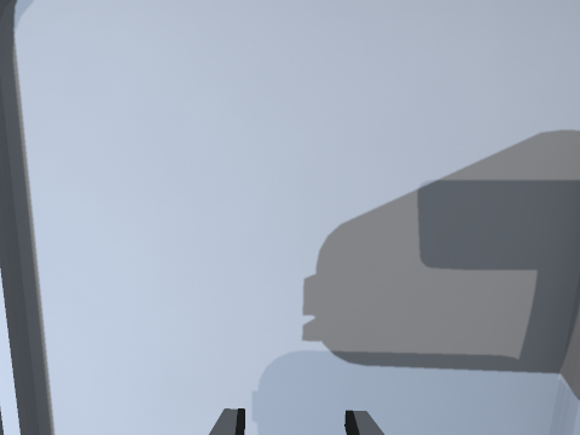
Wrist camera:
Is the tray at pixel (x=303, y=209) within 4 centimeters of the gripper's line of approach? nope
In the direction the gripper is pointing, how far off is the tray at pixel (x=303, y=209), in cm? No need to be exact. 4 centimeters
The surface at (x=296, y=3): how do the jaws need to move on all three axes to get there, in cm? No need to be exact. 0 centimeters right, 13 centimeters up and 4 centimeters forward
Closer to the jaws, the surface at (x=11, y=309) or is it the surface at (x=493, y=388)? the surface at (x=493, y=388)
